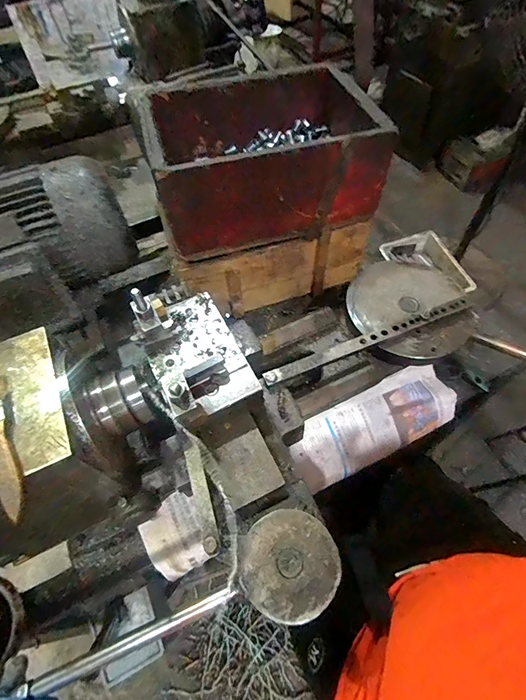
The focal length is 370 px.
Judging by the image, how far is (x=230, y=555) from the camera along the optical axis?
384 millimetres

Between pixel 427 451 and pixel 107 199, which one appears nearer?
pixel 107 199

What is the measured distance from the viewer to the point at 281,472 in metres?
0.448

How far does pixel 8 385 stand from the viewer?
0.356m

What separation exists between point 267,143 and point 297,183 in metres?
0.186

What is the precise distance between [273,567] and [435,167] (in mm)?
2489

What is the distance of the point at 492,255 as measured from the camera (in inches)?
71.02

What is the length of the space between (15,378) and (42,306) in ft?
0.717

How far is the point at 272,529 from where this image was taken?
396 millimetres

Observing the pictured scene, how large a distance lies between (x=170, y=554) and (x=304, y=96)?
0.798 metres

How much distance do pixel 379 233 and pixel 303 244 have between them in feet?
0.995

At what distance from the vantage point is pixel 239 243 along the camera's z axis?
0.616m

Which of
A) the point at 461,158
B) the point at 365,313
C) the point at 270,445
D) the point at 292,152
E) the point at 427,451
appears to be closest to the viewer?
the point at 270,445

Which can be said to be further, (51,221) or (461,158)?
(461,158)

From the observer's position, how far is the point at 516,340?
1.573m

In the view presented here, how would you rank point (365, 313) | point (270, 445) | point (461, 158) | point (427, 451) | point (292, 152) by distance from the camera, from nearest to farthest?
point (270, 445)
point (292, 152)
point (365, 313)
point (427, 451)
point (461, 158)

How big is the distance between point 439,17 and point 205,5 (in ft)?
4.738

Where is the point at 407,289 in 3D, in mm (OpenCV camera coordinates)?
(231, -96, 594)

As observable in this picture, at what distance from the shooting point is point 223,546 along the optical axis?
0.388 metres

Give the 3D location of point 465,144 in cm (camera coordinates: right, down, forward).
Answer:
(118.8, -120.5, 217.0)

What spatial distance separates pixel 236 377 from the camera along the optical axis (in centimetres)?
46.4

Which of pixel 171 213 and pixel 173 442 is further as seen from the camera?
pixel 171 213

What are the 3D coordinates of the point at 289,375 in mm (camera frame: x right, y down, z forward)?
(36, 35, 512)
